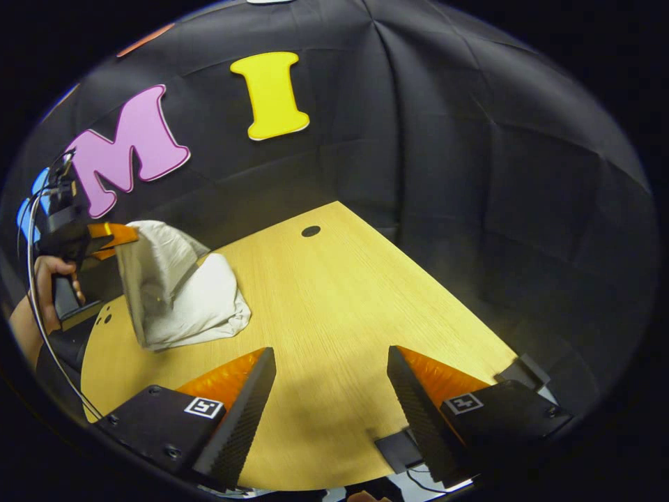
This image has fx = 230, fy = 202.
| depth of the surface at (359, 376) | 25.7 centimeters. |
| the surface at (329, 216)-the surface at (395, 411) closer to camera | The surface at (395, 411). |
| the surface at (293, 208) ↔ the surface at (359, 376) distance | 59.2 centimeters. |
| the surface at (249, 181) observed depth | 56.3 centimeters. |
